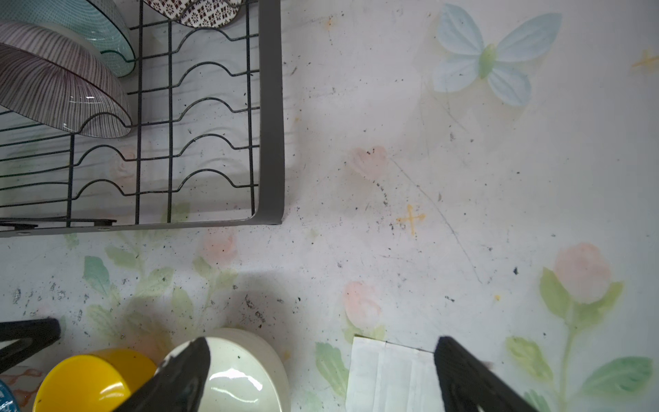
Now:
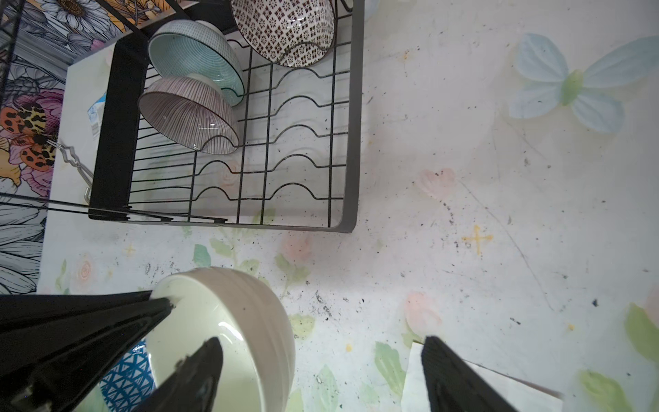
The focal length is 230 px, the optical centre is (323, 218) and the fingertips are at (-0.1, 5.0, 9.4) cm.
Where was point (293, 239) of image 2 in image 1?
[214, 238]
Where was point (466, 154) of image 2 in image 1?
[396, 130]
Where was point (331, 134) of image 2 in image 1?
[249, 109]
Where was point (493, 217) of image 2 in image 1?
[424, 195]
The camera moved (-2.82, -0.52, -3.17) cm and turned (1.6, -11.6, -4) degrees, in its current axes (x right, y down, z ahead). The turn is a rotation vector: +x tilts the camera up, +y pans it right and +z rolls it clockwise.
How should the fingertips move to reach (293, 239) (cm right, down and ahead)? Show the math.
Match in image 1: (214, 238)
Lens distortion: small
With the camera's turn undone = (214, 238) rotated by (-1.6, 11.6, 4) degrees = (265, 237)
Disparity in x = 265 - 293 = -28 px
Pixels from centre = 265 - 323 = -58 px
Depth = (focal length * move right - pixels from centre * move ahead) / disparity = (230 * (-2.82) - (-58) * (-3.17)) / (-28) = (-648.6 - 183.86) / (-28) = -832.46 / (-28) = 29.7 cm
Right of the camera = (x - centre x) * depth / focal length = (293 - 323) * 29.7 / 230 = -3.9 cm
Down from the camera = (y - centre y) * depth / focal length = (239 - 218) * 29.7 / 230 = 2.7 cm
Offset = (right, down, depth) - fingertips = (-3.9, 2.7, 29.7) - (-0.1, 5.0, 9.4) = (-3.8, -2.3, 20.3) cm
If I closed now, would that point be between the fingertips? no
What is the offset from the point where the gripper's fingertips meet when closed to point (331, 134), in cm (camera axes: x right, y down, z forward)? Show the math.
Match in image 1: (249, 109)
Lens distortion: small
With the camera's turn undone = (249, 109) rotated by (-1.6, 11.6, 4) degrees = (305, 118)
Disparity in x = 305 - 331 = -26 px
Pixels from centre = 305 - 323 = -18 px
Depth = (focal length * move right - pixels from centre * move ahead) / disparity = (230 * (-2.82) - (-18) * (-3.17)) / (-26) = (-648.6 - 57.06) / (-26) = -705.66 / (-26) = 27.1 cm
Right of the camera: about 1.0 cm
Down from the camera: about -9.2 cm
Offset = (right, down, depth) - fingertips = (1.0, -9.2, 27.1) - (-0.1, 5.0, 9.4) = (1.1, -14.2, 17.7) cm
If I closed now, would that point be between the fingertips? no
